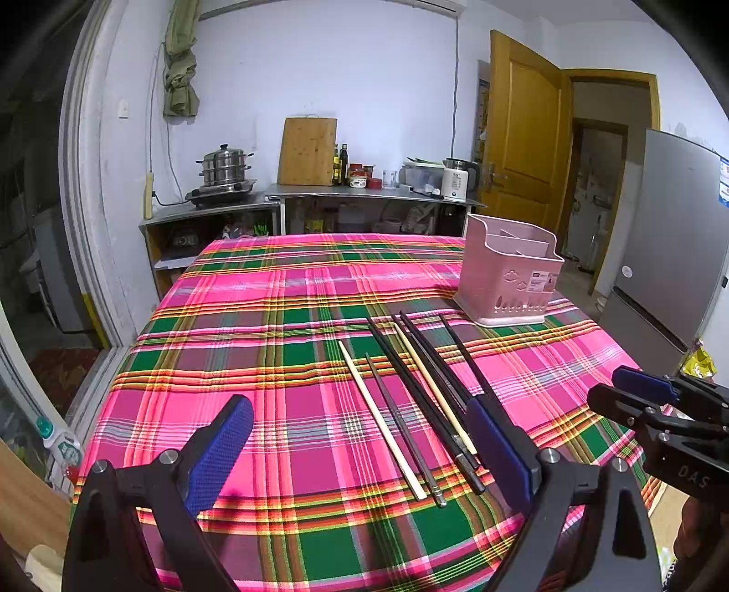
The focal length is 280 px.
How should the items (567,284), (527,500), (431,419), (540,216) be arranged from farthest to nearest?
(567,284) > (540,216) > (431,419) > (527,500)

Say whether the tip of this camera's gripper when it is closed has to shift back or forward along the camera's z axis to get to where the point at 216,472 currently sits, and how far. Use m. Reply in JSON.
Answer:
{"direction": "back", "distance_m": 0.057}

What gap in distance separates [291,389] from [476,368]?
0.659 ft

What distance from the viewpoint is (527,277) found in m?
0.34

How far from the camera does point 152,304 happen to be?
4.028 feet

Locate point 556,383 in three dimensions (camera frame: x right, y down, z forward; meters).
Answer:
(0.241, 0.080, 0.278)

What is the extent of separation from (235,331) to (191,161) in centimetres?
165.8

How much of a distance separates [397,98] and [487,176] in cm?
76.3

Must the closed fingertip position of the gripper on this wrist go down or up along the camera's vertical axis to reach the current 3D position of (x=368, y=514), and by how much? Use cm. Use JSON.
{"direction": "down", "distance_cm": 10.4}

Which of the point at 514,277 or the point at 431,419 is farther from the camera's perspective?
the point at 514,277

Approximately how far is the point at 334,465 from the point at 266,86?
1.88 m

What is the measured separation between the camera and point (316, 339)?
328 millimetres

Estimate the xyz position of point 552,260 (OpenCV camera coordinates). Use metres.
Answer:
(0.280, -0.086, 0.334)

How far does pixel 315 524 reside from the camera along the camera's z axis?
153mm

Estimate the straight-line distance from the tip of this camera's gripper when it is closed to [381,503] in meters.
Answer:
0.11

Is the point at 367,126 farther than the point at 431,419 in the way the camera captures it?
Yes

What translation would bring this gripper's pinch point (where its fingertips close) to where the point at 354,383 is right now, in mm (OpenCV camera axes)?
(-7, 30, 144)

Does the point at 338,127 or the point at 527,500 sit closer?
the point at 527,500

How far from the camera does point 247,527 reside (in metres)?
0.14

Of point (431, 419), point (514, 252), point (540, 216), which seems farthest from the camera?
point (540, 216)

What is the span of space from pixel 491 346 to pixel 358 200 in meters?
1.49

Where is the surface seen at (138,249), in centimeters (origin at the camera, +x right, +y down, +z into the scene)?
(-109.1, -33.8, 101.9)

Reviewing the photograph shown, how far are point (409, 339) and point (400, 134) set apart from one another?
169.8cm

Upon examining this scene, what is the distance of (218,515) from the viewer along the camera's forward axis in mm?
145

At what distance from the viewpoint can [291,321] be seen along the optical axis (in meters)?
0.36

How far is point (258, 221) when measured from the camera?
1.26 meters

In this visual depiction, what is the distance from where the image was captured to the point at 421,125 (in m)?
1.50
